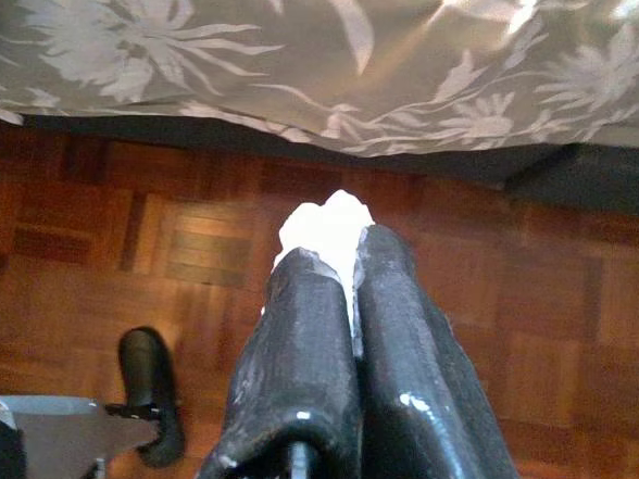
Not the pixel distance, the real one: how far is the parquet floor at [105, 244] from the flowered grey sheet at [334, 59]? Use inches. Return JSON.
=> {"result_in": 23.2}
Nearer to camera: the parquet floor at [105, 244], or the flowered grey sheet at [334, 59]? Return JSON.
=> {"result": "flowered grey sheet"}
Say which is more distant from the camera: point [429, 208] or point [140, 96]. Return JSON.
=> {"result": "point [429, 208]"}
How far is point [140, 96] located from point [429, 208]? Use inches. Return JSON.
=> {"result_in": 19.4}
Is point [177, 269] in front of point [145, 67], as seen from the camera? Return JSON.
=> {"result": false}
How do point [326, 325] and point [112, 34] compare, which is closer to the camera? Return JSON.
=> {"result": "point [326, 325]"}
